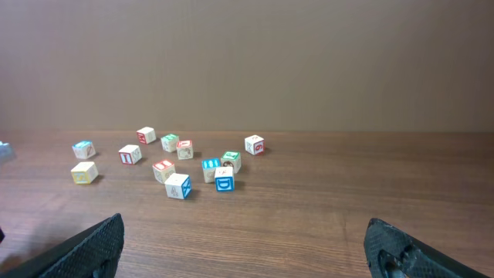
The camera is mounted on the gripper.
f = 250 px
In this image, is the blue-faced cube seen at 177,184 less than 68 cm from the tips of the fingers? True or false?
True

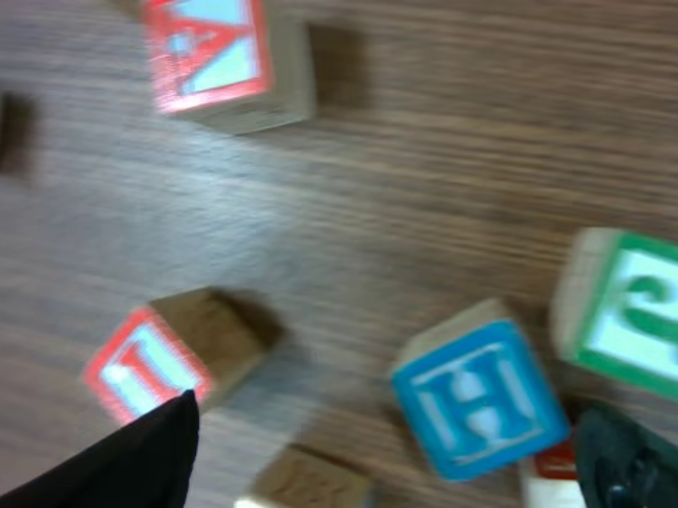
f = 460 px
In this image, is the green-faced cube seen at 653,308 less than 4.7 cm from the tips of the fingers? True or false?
False

